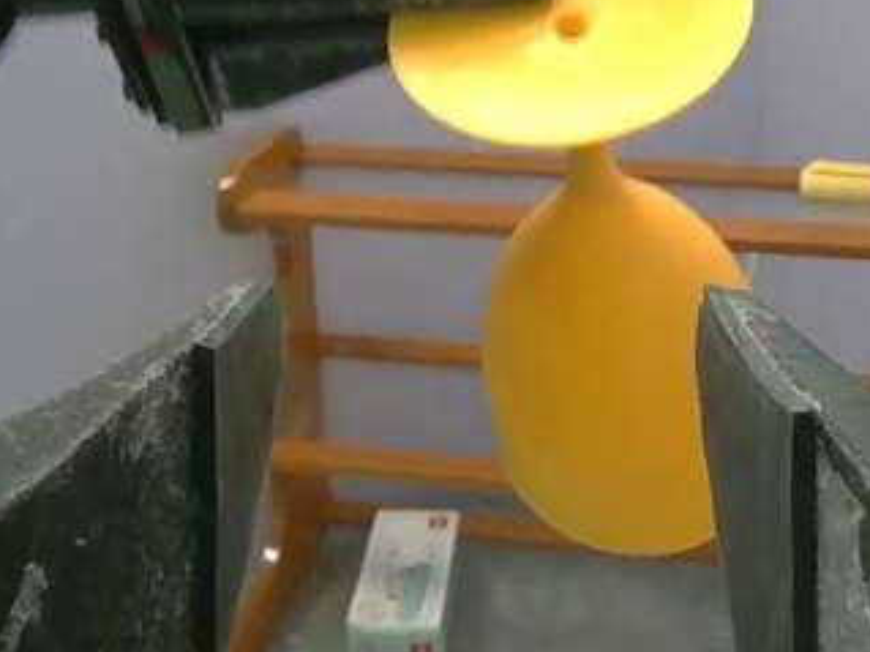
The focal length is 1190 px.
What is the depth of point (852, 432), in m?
0.09
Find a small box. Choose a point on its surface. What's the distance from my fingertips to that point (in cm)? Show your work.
Where the fingertips would meet: at (488, 318), depth ≈ 14.9 cm
Small box: at (402, 582), depth ≈ 71.8 cm
Forward = object depth - fingertip depth = 71.8 - 14.9 = 56.9 cm
Right of the fingertips ≈ -7.4 cm
Down from the fingertips ≈ 23.2 cm
Distance = sqrt(forward^2 + right^2 + down^2) = sqrt(56.9^2 + (-7.4)^2 + 23.2^2) = 61.9 cm
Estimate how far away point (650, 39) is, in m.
0.24
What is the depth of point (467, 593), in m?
0.77
